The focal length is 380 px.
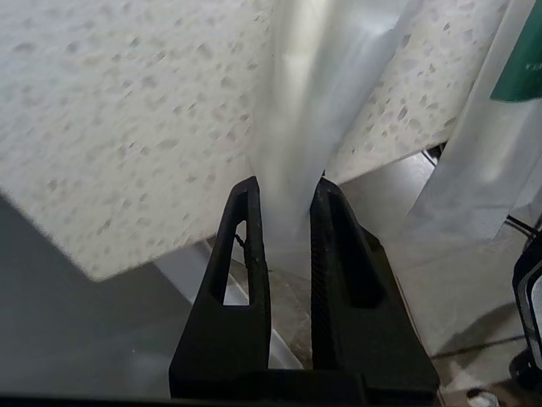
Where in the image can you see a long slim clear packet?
(311, 82)

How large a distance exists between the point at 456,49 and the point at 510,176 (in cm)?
5.2

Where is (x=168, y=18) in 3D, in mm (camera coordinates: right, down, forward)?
(-32, -57, 116)

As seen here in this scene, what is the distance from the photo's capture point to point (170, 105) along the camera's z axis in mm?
132

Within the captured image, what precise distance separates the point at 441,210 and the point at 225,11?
10.5 cm

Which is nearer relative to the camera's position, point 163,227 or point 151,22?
point 151,22

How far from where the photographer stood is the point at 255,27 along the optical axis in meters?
0.119

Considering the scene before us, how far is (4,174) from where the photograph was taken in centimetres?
14.6

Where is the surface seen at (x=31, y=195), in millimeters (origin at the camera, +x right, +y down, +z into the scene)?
(-98, -3, 151)

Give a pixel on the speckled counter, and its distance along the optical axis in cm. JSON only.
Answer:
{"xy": [84, 110], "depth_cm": 13.2}

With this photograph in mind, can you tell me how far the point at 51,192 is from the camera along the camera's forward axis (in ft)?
0.492

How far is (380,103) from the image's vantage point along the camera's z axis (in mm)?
132

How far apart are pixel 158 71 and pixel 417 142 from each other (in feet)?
0.313

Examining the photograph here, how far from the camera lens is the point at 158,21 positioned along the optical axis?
0.117 m

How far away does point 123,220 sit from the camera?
0.160 metres

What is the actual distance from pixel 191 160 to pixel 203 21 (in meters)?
0.049

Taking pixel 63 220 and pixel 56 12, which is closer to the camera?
pixel 56 12

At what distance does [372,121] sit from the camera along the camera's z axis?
135mm
